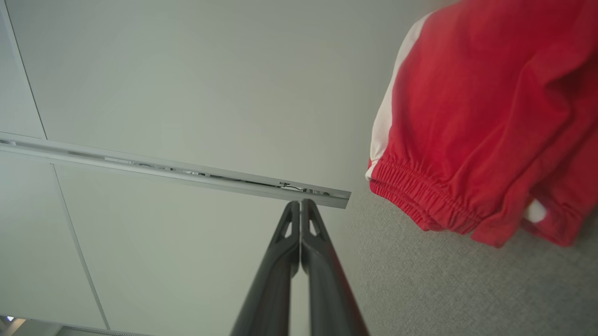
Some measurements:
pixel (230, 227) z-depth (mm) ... 857
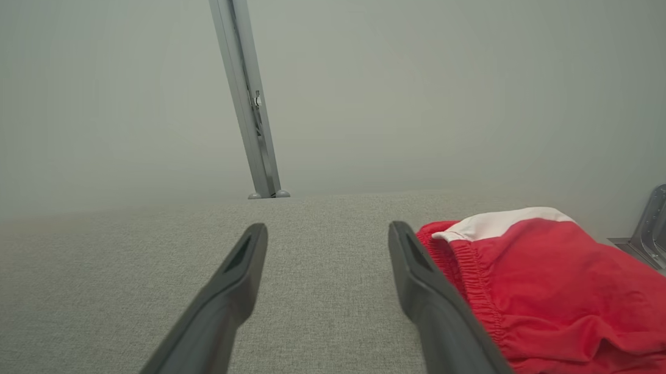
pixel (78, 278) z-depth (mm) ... 343
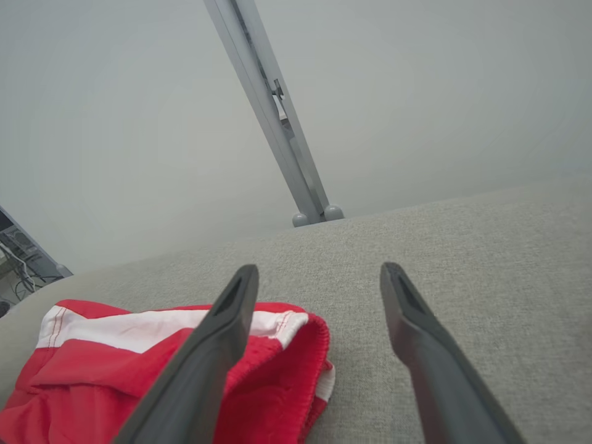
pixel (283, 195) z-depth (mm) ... 688
